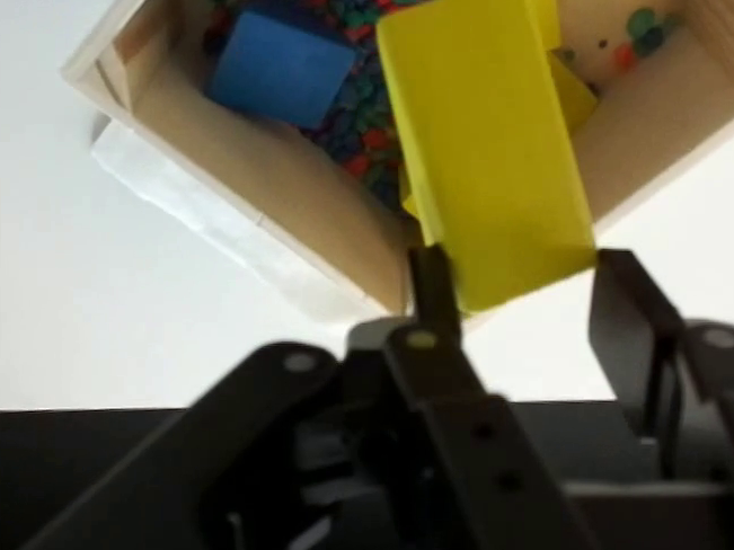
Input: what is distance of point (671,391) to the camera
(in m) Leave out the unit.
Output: 0.127
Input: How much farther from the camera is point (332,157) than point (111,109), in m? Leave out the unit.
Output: 0.079
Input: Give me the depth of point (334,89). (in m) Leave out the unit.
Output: 0.254
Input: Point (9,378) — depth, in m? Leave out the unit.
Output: 0.350
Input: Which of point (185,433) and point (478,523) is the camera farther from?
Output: point (185,433)
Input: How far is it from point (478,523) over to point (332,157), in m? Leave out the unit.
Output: 0.214
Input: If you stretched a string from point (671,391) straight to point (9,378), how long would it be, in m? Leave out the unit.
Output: 0.298
